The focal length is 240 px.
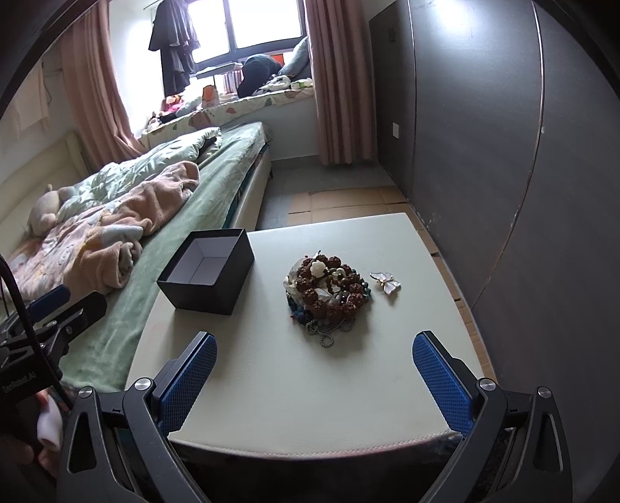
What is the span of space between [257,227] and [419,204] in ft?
2.788

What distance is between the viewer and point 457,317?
24.3cm

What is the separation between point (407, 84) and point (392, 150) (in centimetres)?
49.7

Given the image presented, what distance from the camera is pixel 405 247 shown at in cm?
34.3

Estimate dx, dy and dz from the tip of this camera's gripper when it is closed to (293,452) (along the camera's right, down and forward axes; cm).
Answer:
(-1.9, 13.3, 4.0)

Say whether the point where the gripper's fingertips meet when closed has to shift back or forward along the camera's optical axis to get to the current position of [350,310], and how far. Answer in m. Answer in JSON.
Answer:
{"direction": "forward", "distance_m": 0.126}

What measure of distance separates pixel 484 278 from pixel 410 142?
0.787 meters

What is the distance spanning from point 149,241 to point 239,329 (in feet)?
1.228

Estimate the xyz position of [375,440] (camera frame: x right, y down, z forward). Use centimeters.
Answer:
(5.6, 15.8, 16.9)

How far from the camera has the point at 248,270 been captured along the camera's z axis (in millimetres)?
355

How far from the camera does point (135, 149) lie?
1.397 meters

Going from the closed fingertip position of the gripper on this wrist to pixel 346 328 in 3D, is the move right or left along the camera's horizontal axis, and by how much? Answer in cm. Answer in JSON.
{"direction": "right", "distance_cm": 3.6}

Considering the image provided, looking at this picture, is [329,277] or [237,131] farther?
[237,131]

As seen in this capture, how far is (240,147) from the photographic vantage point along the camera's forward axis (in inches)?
38.22

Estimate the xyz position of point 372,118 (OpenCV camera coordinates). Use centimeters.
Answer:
(41.4, -105.0, 142.5)

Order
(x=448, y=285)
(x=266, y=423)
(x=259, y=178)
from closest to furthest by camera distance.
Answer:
1. (x=266, y=423)
2. (x=448, y=285)
3. (x=259, y=178)

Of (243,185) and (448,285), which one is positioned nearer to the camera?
(448,285)

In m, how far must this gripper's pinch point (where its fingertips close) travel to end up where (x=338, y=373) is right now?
0.124

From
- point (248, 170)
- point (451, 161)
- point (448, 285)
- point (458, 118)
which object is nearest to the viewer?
point (458, 118)

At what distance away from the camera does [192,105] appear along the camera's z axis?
5.545 feet

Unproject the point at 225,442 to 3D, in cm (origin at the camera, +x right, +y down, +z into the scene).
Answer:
(-8.7, 17.4, 17.6)

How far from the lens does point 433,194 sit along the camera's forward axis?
3.011ft

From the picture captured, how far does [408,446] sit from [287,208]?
1305 mm

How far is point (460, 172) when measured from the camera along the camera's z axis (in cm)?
67.3

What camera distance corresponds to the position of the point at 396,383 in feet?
0.680

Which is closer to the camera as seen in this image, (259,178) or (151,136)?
(259,178)

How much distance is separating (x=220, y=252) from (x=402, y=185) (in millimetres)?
1224
